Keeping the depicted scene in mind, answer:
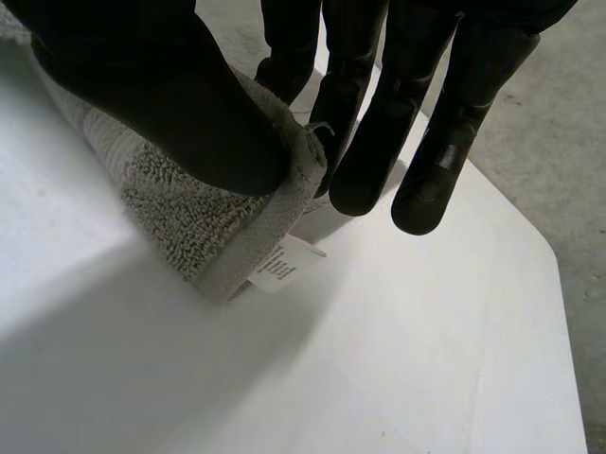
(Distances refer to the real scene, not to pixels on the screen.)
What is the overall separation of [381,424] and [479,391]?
0.111 m

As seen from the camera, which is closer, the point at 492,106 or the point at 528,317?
the point at 528,317

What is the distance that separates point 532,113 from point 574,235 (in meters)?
0.215

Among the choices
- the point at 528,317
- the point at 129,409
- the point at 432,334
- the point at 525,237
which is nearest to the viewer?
the point at 129,409

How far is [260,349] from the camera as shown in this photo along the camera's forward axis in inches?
7.00

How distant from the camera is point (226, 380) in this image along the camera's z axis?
160 millimetres

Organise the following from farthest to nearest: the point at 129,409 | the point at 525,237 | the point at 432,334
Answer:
1. the point at 525,237
2. the point at 432,334
3. the point at 129,409

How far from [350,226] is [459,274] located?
13.3 cm

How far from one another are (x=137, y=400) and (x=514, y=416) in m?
0.269

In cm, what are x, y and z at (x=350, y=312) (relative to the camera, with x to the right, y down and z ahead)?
(3.2, 5.5, 23.0)

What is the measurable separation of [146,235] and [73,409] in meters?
0.078

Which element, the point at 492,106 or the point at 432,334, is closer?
the point at 432,334

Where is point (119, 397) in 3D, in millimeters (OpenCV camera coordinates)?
(-65, 63, 133)

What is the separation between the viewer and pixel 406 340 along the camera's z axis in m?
0.247

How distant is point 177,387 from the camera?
5.76 inches

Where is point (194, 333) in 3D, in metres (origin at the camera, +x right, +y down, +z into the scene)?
(-0.046, 0.048, 0.163)

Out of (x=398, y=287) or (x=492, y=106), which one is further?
(x=492, y=106)

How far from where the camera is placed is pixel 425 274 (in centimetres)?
31.1

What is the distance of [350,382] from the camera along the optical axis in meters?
0.199

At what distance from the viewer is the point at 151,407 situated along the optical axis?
0.137 metres

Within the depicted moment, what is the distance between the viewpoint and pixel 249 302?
19.0 centimetres

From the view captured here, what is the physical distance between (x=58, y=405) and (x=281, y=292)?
0.368 feet

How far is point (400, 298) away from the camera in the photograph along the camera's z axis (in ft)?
0.885
